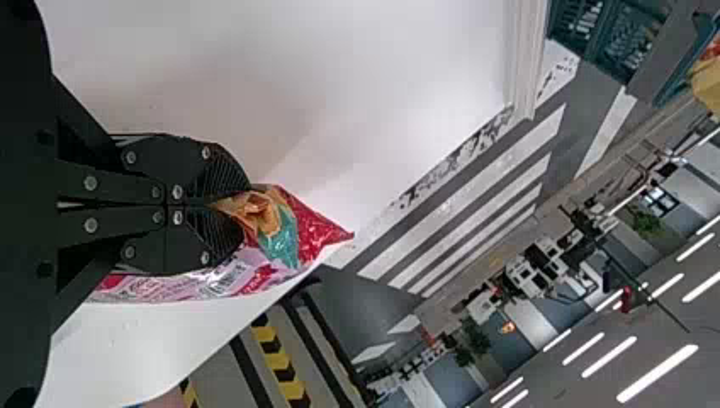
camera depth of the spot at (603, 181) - 6.6 meters
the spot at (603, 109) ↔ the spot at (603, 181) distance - 3.4 meters
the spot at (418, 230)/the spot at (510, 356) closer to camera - the spot at (418, 230)
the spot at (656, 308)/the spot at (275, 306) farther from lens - the spot at (656, 308)
